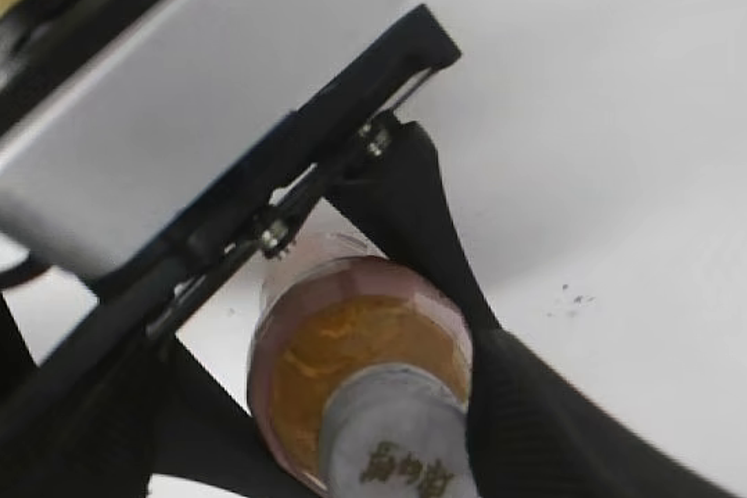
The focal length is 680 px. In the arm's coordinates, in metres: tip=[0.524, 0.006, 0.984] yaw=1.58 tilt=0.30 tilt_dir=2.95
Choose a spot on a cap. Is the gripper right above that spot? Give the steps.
Cap: pixel (402, 470)
Going straight down, the gripper lands at: (306, 349)
Offset right in the image: about 0.016 m
Offset up in the image: about -0.014 m
Image right, in the arm's axes = (cos(yaw), sin(yaw)) = (cos(1.58), sin(1.58)) = (-0.009, 1.000)
Image up, in the arm's axes = (-sin(yaw), cos(yaw)) = (-1.000, -0.009)
Move = offset right * image right + offset up * image up = 0.016 * (-0.009, 1.000) + (-0.014) * (-1.000, -0.009) = (0.014, 0.016) m
New position = tip + move = (0.524, 0.006) + (0.014, 0.016) = (0.538, 0.022) m
Length of the move = sqrt(0.014^2 + 0.016^2) = 0.021 m
Lined up (within 0.02 m)? 0.021 >= 0.02, so no
